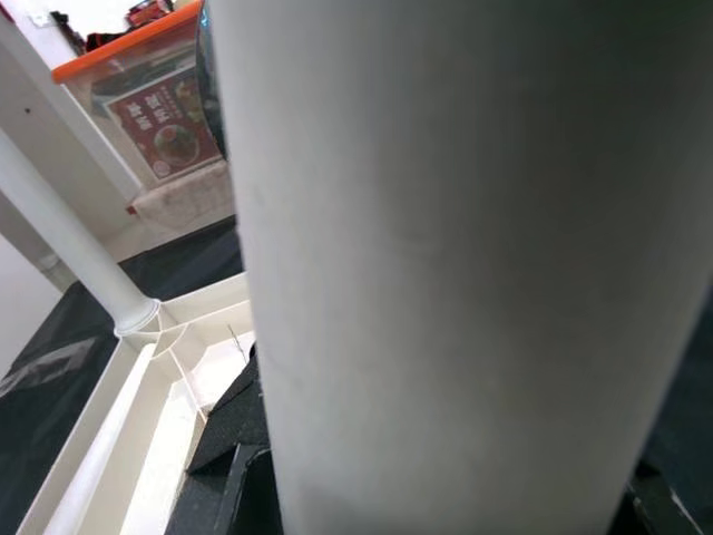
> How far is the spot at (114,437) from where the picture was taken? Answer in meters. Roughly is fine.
In camera coordinates, the spot at (114,437) has a depth of 0.36 m.
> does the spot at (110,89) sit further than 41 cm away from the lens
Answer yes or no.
Yes
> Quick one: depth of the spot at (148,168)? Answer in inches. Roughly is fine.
In camera coordinates, the spot at (148,168) has a depth of 39 in.
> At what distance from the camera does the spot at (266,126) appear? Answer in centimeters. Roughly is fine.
The distance from the camera to the spot at (266,126) is 5 cm.
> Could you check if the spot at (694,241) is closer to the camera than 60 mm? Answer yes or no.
Yes
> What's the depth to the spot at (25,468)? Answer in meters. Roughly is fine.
The distance between the lens and the spot at (25,468) is 0.40 m.
